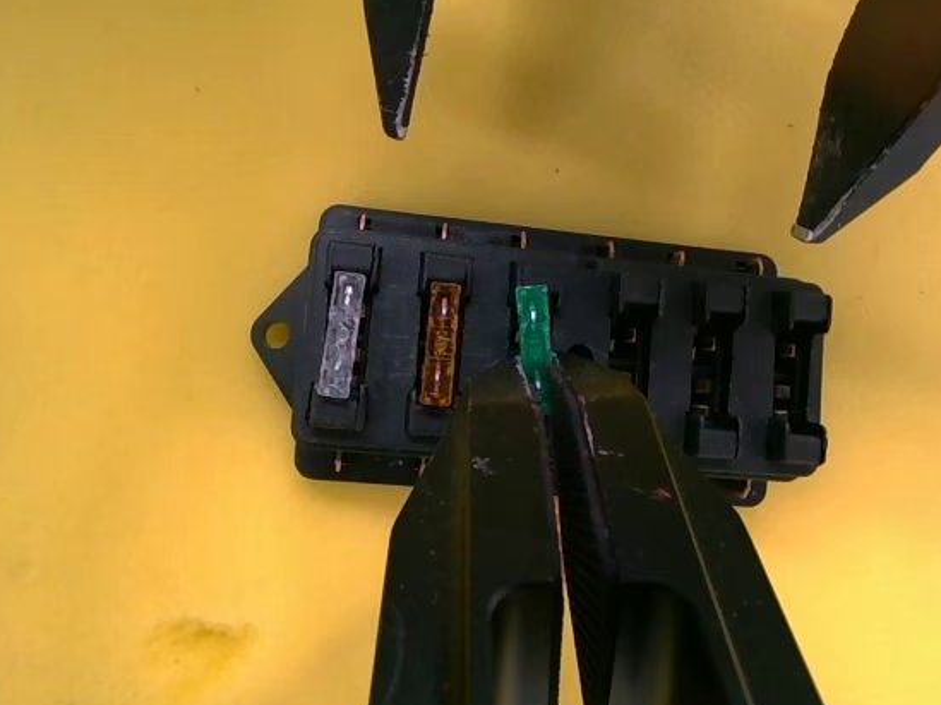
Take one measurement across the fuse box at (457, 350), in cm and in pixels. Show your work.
Real span ≈ 10.5 cm
Edge pixels: (250, 337), (821, 375)
Span in pixels = √((821 - 250)² + (375 - 337)²) = 572 px
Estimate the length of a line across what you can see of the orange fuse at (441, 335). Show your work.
Real span ≈ 2.1 cm
Edge pixels: (435, 408), (447, 281)
Span in pixels = √((447 - 435)² + (408 - 281)²) = 128 px
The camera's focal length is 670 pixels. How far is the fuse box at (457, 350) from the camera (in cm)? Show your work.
Depth = focal length × real span / span in pixels = 670 × 10.5 / 572 = 12.3 cm
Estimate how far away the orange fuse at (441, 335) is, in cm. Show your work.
Depth = focal length × real span / span in pixels = 670 × 2.1 / 128 = 11.0 cm
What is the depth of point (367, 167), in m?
0.134
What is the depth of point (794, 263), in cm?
14.4
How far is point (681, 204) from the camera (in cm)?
14.2
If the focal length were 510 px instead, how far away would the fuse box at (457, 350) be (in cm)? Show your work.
Depth = focal length × real span / span in pixels = 510 × 10.5 / 572 = 9.4 cm
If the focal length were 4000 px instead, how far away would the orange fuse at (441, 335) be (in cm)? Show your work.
Depth = focal length × real span / span in pixels = 4000 × 2.1 / 128 = 65.6 cm
